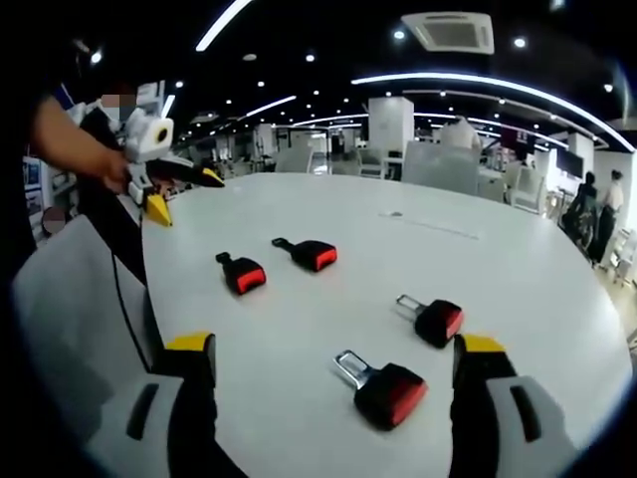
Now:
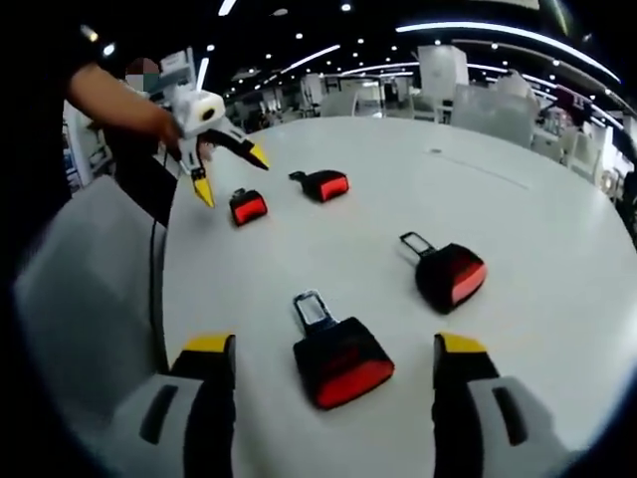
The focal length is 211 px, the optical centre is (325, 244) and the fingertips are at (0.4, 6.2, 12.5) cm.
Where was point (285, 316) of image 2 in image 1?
[327, 373]
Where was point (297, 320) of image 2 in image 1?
[341, 374]
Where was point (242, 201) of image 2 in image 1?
[241, 271]
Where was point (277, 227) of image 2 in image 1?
[279, 296]
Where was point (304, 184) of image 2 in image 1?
[292, 253]
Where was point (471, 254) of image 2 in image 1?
[452, 305]
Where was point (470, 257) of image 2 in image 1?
[452, 307]
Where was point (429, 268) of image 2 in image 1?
[425, 319]
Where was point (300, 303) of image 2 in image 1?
[341, 361]
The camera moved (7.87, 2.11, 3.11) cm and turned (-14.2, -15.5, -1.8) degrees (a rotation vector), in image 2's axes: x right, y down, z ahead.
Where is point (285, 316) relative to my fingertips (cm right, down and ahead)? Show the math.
Same point in image 1: (327, 373)
Lens distortion: noticeable, but triangulation still works here
Corrected for the turn = (327, 373) rotated by (14.2, 15.5, 1.8) degrees = (379, 313)
Parallax in x = 379 - 285 = 94 px
Pixels from centre = 379 - 325 = 54 px
Depth = (focal length · move right - pixels from centre · move ahead) / parallax = (211 · 7.87 - 54 · 3.11) / 94 = (1660.57 - 167.94) / 94 = 1492.63 / 94 = 15.9 cm
Right of the camera ≈ -3.2 cm
Down from the camera ≈ 5.7 cm
From the fingertips = (right, down, depth) - fingertips = (-3.2, 5.7, 15.9) - (0.4, 6.2, 12.5) = (-3.6, -0.5, 3.4) cm
Would the fingertips close on that exact spot? no
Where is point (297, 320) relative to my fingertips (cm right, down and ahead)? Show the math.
Same point in image 1: (341, 374)
Lens distortion: noticeable, but triangulation still works here
Corrected for the turn = (341, 374) rotated by (14.2, 15.5, 1.8) degrees = (393, 316)
Parallax in x = 393 - 297 = 96 px
Pixels from centre = 393 - 325 = 68 px
Depth = (focal length · move right - pixels from centre · move ahead) / parallax = (211 · 7.87 - 68 · 3.11) / 96 = (1660.57 - 211.48) / 96 = 1449.09 / 96 = 15.1 cm
Right of the camera ≈ -2.1 cm
Down from the camera ≈ 5.7 cm
From the fingertips = (right, down, depth) - fingertips = (-2.1, 5.7, 15.1) - (0.4, 6.2, 12.5) = (-2.5, -0.5, 2.6) cm
Would the fingertips close on that exact spot? no
